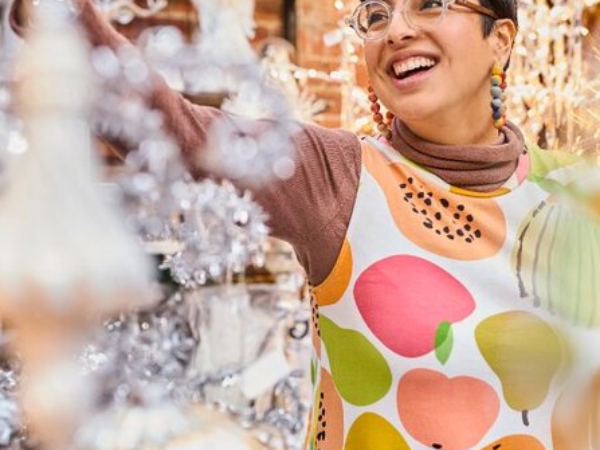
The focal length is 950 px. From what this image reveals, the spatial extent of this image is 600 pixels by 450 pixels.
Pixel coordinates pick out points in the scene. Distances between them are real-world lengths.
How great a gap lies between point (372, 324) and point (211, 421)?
0.51 m

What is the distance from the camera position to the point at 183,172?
43 cm

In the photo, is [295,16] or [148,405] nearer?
[148,405]

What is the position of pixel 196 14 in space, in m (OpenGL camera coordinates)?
(-0.30, 0.62, -2.78)

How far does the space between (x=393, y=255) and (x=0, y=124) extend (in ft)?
1.98

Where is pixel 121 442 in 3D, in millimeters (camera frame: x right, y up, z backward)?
(-67, -82, -356)

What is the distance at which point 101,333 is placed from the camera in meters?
0.39

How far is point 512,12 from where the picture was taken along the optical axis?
104cm

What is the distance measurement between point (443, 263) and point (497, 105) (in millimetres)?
231

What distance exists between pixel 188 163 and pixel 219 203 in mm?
68

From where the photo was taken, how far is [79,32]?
0.46m

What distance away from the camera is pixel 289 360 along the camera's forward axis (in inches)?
56.7

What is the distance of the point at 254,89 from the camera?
47 centimetres

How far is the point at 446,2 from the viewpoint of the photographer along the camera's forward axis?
97 centimetres

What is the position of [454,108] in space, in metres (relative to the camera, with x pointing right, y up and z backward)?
(0.16, 0.12, -0.99)

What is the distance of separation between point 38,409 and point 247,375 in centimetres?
79

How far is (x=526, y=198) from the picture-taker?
976 mm

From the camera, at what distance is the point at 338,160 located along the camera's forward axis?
948 millimetres

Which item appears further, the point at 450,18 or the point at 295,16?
the point at 295,16

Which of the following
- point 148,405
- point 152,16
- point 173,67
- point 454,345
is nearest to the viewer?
point 148,405

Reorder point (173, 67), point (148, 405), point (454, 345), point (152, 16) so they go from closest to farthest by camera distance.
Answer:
point (148, 405) < point (173, 67) < point (454, 345) < point (152, 16)

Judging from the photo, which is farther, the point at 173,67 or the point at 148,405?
the point at 173,67

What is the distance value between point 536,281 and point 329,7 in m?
2.18
